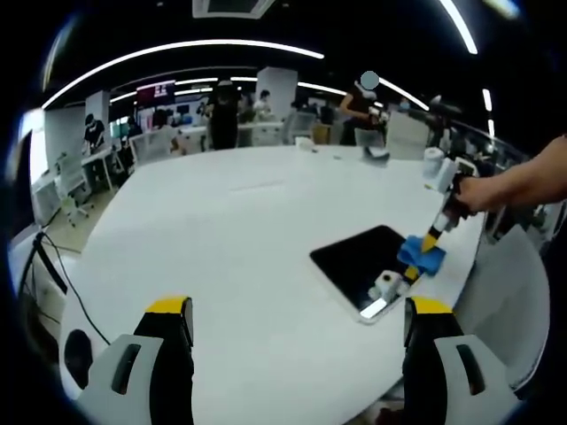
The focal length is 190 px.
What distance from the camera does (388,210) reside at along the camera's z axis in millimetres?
505

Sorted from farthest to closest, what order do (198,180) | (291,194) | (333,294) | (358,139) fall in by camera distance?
(358,139) → (198,180) → (291,194) → (333,294)

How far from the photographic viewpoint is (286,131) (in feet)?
8.20

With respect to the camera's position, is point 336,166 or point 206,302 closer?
point 206,302

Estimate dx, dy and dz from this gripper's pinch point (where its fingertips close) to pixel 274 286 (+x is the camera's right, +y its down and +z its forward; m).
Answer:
(-0.026, 0.054, 0.142)

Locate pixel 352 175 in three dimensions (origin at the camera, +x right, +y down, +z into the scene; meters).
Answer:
(0.249, -0.172, 0.753)

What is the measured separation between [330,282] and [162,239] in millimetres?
343

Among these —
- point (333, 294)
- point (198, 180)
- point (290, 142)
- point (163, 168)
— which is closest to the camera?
point (333, 294)

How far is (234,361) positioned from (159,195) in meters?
0.56

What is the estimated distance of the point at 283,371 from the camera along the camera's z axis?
15.7 cm

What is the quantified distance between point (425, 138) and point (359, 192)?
4.622 feet

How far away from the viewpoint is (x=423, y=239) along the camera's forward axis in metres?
0.33

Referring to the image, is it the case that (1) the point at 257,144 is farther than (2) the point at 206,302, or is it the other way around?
(1) the point at 257,144

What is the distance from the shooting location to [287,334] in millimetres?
201

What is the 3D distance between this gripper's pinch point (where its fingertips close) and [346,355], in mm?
144

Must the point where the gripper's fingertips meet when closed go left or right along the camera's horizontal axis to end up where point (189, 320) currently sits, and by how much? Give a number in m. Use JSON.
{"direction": "left", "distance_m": 0.057}

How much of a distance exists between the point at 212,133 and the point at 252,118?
136.0 centimetres

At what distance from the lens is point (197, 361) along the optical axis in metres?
0.15

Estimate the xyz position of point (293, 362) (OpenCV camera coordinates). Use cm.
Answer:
(0.1, 16.7, 16.7)

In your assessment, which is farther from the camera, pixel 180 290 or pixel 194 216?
pixel 194 216

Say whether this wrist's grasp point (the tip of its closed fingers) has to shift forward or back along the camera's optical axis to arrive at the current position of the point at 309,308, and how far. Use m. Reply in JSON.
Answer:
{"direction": "forward", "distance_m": 0.112}

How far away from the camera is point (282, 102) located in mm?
3936

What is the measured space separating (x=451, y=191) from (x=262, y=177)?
1.874ft

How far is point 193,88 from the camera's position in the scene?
10.695 feet

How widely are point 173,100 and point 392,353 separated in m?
3.30

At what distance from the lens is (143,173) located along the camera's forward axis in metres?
0.70

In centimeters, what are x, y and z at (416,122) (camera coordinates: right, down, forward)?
(104.3, -79.2, 118.5)
